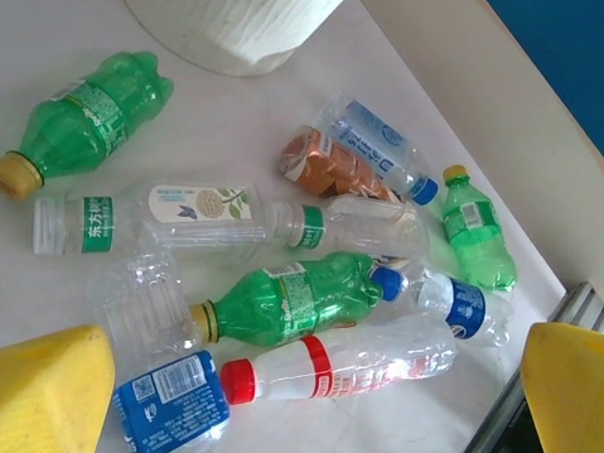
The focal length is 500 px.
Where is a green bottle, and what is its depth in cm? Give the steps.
Position in the image: (76, 128)
Endpoints: (57, 93), (101, 161)
Size in the image = √((101 - 57)² + (161 - 93)²) = 81 px
Real size ≈ 5.7 cm
Depth = focal length · real size / size in the image = 500 · 5.7 / 81 = 35.2 cm
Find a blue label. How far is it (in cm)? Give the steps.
Position in the image: (174, 403)
Endpoints: (156, 370), (187, 442)
Size in the image = √((187 - 156)² + (442 - 370)²) = 78 px
Real size ≈ 4.4 cm
Depth = focal length · real size / size in the image = 500 · 4.4 / 78 = 28.2 cm
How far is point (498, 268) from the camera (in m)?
0.547
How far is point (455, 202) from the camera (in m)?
0.593
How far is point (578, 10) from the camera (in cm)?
66.6
